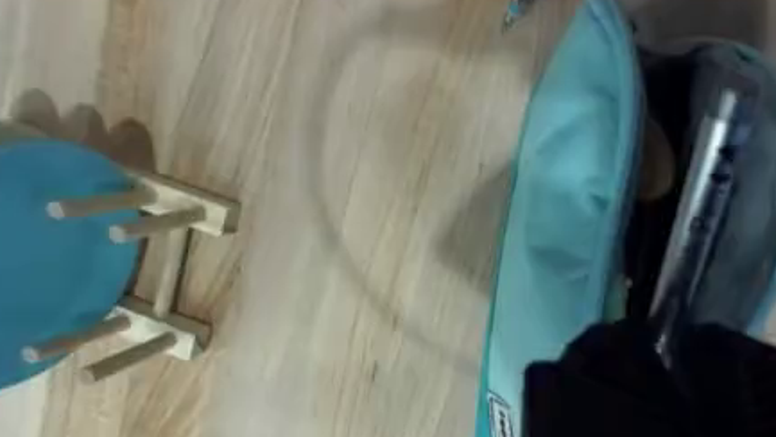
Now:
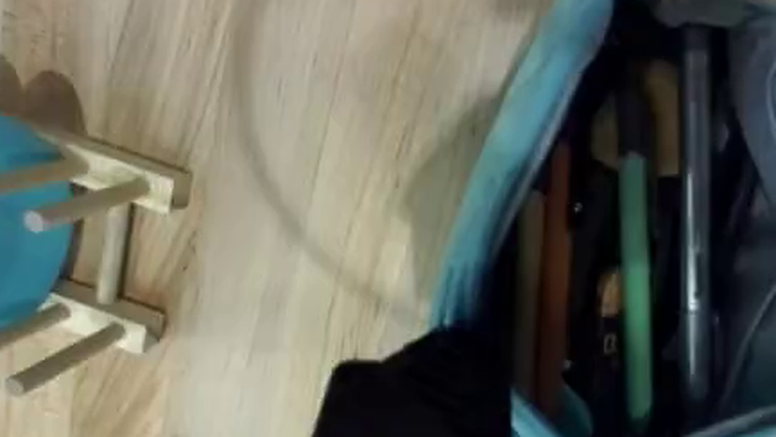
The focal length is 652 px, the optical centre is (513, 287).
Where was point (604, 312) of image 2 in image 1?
moved
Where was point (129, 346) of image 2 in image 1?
[179, 353]
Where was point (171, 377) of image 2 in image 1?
[212, 384]
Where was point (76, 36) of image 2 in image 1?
[153, 90]
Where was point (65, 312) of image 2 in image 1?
[126, 322]
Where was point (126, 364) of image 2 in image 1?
[175, 370]
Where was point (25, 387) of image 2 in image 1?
[95, 378]
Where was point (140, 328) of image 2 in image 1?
[190, 337]
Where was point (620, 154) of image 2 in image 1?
moved
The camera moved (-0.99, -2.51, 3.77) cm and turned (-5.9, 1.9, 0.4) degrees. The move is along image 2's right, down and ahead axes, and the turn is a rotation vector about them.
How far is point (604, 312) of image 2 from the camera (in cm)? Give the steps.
Match in image 1: it moved, so can't triangulate
Depth ≈ 25.4 cm
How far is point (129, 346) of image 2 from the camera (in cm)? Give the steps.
Match in image 1: (179, 353)
Lens distortion: small
Corrected for the turn = (179, 353) rotated by (5.9, -1.9, -0.4) degrees = (153, 289)
Shift in y = 289 − 346 = -57 px
Pixels from centre = 289 − 287 = 2 px
Depth = (focal length × move down − pixels from centre × move ahead) ÷ shift = (652 × (-2.51) − 2 × 3.77) ÷ (-57) = (-1636.52 − 7.54) ÷ (-57) = -1644.06 ÷ (-57) = 28.8 cm
